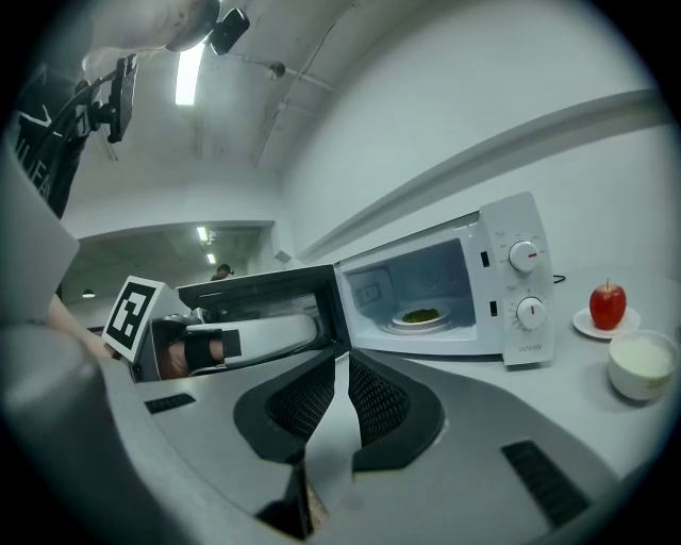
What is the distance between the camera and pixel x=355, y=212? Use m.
The depth is 1.34 meters.
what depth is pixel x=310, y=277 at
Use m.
Somewhere near 0.38 meters.
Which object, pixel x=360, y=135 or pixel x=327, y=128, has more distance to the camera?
Pixel x=327, y=128 is further away.
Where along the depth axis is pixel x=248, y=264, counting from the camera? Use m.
It's about 4.22 meters away.
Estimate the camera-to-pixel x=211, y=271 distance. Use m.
Depth: 3.85 meters.
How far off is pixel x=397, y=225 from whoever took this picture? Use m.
The camera is 1.20 meters from pixel x=397, y=225.
